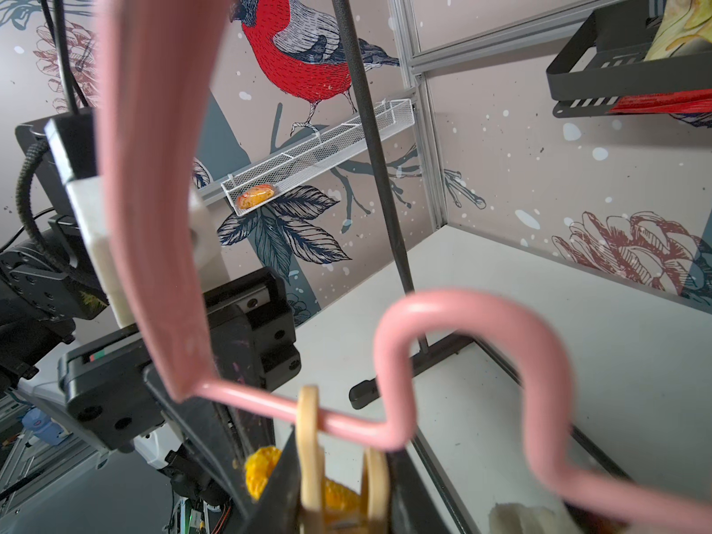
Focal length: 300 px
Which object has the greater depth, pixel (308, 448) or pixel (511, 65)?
pixel (511, 65)
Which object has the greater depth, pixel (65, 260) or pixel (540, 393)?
pixel (65, 260)
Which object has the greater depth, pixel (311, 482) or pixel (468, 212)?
pixel (468, 212)
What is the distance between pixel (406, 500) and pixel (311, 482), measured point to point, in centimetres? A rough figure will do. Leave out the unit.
2
